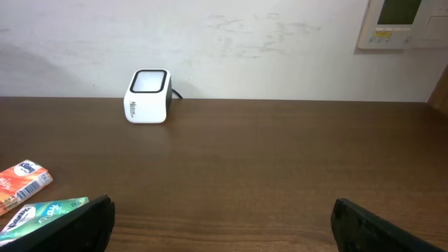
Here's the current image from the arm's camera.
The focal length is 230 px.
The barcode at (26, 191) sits 34.5 cm from the gripper's fingertips.
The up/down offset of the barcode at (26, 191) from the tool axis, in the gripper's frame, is 13.9 cm down.
